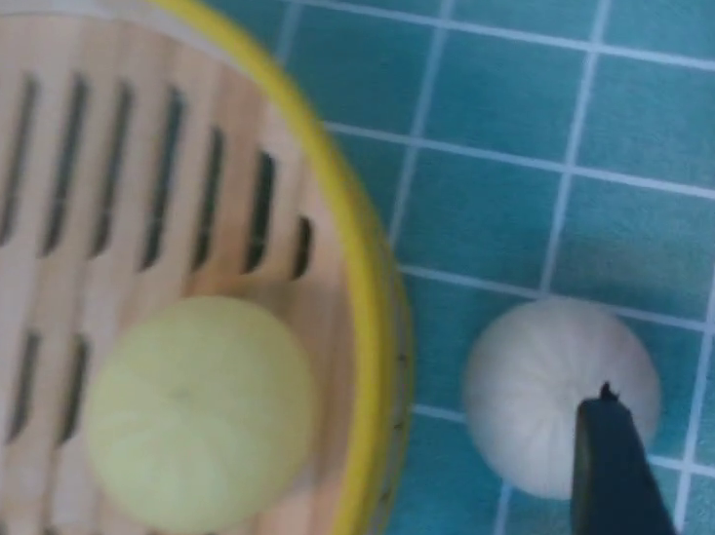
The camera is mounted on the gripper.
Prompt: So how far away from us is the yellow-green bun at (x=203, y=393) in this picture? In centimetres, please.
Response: 20.2

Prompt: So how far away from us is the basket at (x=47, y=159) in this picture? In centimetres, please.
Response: 25.2

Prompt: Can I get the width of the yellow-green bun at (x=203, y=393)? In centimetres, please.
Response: 5.5

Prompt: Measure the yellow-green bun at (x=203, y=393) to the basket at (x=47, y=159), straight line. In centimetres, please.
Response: 9.5

